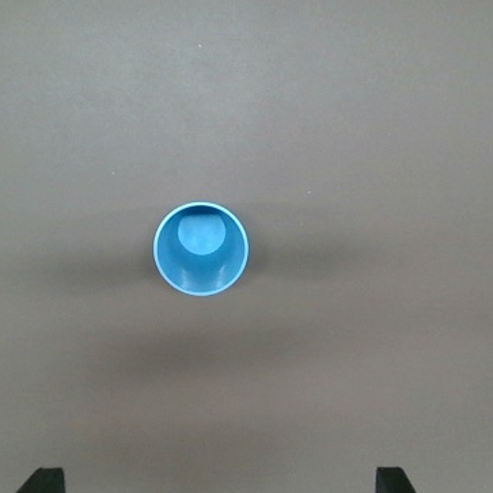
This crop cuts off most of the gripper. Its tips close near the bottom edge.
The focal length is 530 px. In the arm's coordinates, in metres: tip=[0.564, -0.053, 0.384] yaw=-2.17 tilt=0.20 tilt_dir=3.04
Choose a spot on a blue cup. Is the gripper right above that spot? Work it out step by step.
Blue cup: at (201, 241)
Spot straight below the gripper: (207, 244)
Gap right in the image ~ -0.006 m
Gap up in the image ~ 0.003 m
Image right, in the arm's axes = (cos(yaw), sin(yaw)) = (cos(-2.17), sin(-2.17)) = (-0.564, -0.826)
Image up, in the arm's axes = (-sin(yaw), cos(yaw)) = (0.826, -0.564)
Move = gap right * image right + gap up * image up = -0.006 * (-0.564, -0.826) + 0.003 * (0.826, -0.564) = (0.006, 0.003) m
New position = tip + move = (0.564, -0.053) + (0.006, 0.003) = (0.570, -0.050) m
Length of the move = sqrt(0.006**2 + 0.003**2) = 0.007 m
Lined up (within 0.02 m)? 0.007 < 0.02, so yes
